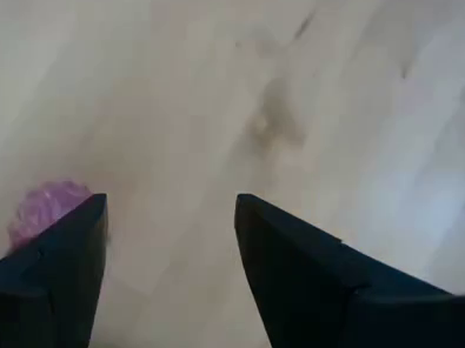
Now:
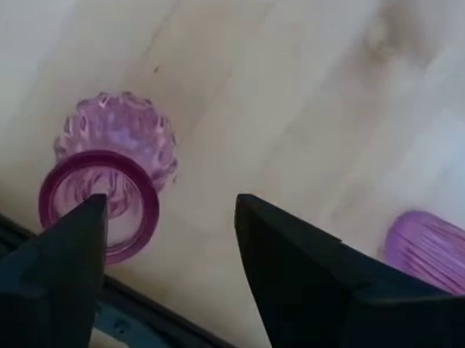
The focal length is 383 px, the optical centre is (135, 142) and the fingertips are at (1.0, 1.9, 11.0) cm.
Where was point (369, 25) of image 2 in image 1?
[254, 117]
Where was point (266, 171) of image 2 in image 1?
[189, 237]
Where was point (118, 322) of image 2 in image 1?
out of view
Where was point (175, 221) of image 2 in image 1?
[120, 285]
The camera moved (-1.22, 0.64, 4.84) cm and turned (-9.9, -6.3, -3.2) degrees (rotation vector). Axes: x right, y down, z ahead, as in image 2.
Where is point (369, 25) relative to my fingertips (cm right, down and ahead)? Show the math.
Same point in image 1: (254, 117)
Lens distortion: small
Without the rotation = (254, 117) rotated by (9.9, 6.3, 3.2) degrees = (309, 55)
Shift in x = 309 - 369 = -60 px
Pixels from centre = 309 - 135 = 174 px
Depth = (focal length * move right - pixels from centre * move ahead) / shift = (383 * (-1.22) - 174 * 4.84) / (-60) = (-467.26 - 842.16) / (-60) = -1309.42 / (-60) = 21.8 cm
Right of the camera: about 13.5 cm
Down from the camera: about -6.8 cm
Offset = (right, down, depth) - fingertips = (13.5, -6.8, 21.8) - (1.0, 1.9, 11.0) = (12.5, -8.7, 10.8) cm
If I closed now, would that point be between the fingertips? no
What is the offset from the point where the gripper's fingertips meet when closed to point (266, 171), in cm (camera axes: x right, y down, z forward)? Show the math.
Same point in image 1: (189, 237)
Lens distortion: small
Without the rotation = (189, 237) rotated by (9.9, 6.3, 3.2) degrees = (227, 174)
Shift in x = 227 - 266 = -39 px
Pixels from centre = 227 - 135 = 92 px
Depth = (focal length * move right - pixels from centre * move ahead) / shift = (383 * (-1.22) - 92 * 4.84) / (-39) = (-467.26 - 445.28) / (-39) = -912.54 / (-39) = 23.4 cm
Right of the camera = (x - centre x) * depth / focal length = (266 - 135) * 23.4 / 383 = 8.0 cm
Down from the camera = (y - centre y) * depth / focal length = (171 - 142) * 23.4 / 383 = 1.8 cm
Offset = (right, down, depth) - fingertips = (8.0, 1.8, 23.4) - (1.0, 1.9, 11.0) = (7.0, -0.1, 12.4) cm
If I closed now, would that point be between the fingertips? no
